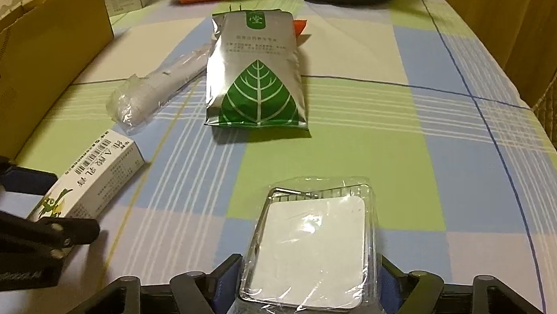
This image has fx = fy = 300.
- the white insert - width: 4.6 centimetres.
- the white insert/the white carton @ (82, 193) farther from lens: The white carton.
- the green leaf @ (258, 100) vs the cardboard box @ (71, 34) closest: The green leaf.
